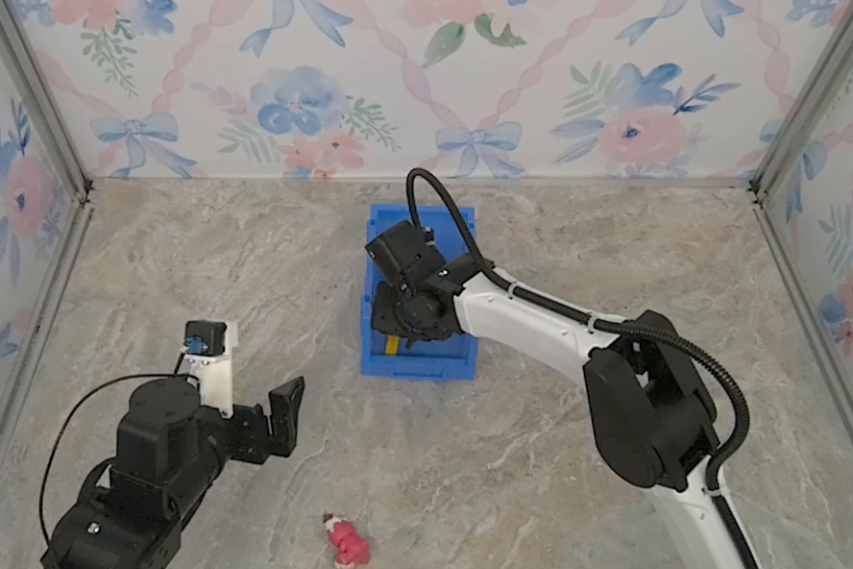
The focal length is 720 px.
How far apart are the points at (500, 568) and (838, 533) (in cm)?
41.3
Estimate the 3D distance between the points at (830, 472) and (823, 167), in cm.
47.2
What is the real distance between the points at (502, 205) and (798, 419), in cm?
52.4
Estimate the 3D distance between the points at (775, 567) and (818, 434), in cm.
20.3
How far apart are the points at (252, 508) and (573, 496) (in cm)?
39.8
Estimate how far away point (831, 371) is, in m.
1.037
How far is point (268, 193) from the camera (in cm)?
121.4
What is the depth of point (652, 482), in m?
0.596
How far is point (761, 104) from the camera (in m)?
1.132
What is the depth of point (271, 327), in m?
1.044
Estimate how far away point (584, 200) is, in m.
1.207
